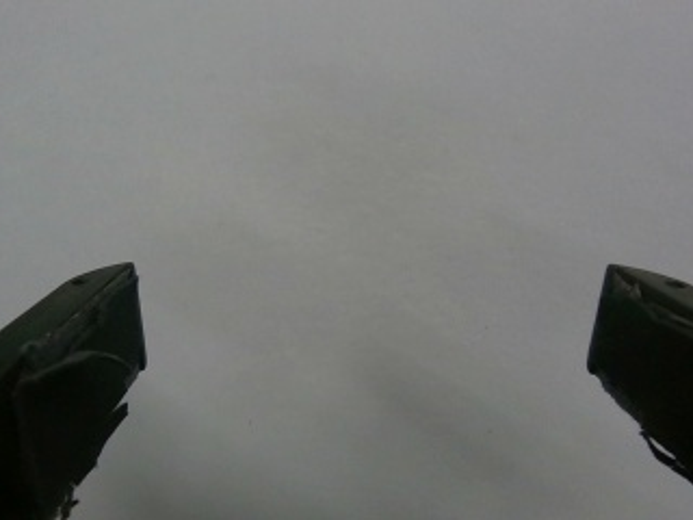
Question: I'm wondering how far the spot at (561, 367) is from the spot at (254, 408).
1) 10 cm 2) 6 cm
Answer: 1) 10 cm

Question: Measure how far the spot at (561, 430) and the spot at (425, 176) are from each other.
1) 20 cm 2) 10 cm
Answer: 2) 10 cm

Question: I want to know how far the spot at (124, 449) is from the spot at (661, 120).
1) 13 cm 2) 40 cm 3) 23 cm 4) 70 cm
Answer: 3) 23 cm

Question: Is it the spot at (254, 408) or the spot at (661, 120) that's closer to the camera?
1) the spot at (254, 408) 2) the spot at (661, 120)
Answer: 1) the spot at (254, 408)

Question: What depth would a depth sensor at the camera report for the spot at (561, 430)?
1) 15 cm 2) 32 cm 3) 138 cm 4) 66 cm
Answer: 1) 15 cm

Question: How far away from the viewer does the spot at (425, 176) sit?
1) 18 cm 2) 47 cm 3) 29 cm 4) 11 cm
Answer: 1) 18 cm

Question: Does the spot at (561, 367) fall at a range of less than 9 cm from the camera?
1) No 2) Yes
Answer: 1) No

